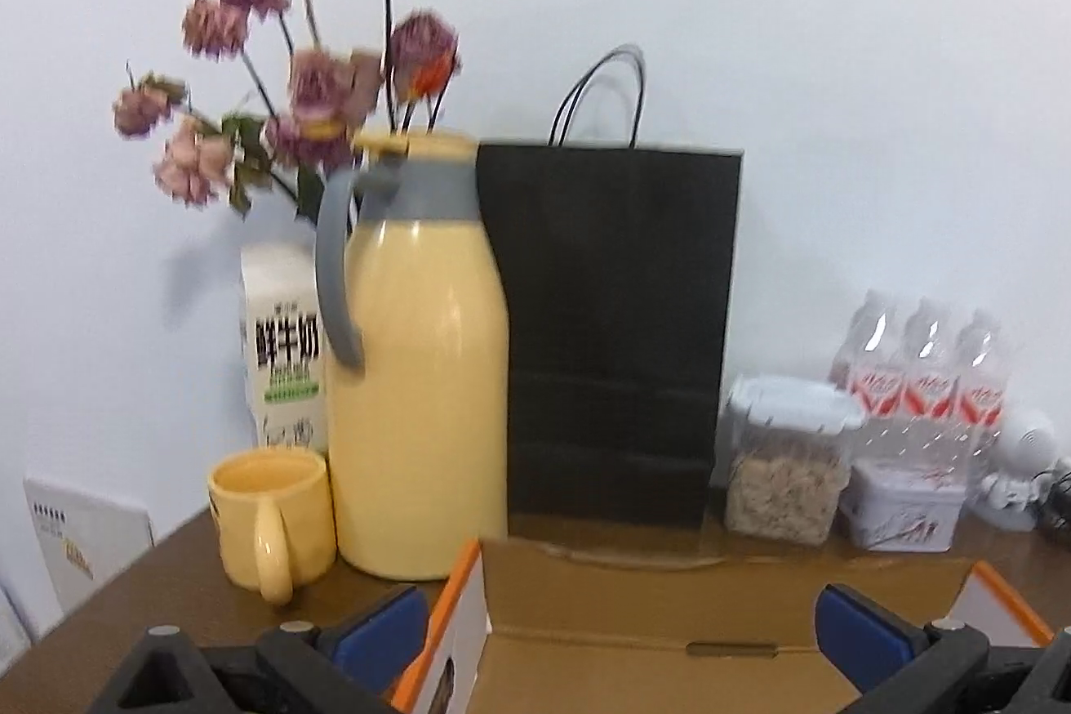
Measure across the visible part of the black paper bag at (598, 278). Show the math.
Physical size ≈ 32.1 cm
Edge pixels: (579, 515), (610, 147)
Size in pixels = sqrt((610 - 579)^2 + (515 - 147)^2) = 369 px
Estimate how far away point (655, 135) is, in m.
0.55
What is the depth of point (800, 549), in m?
0.52
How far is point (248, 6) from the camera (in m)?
0.30
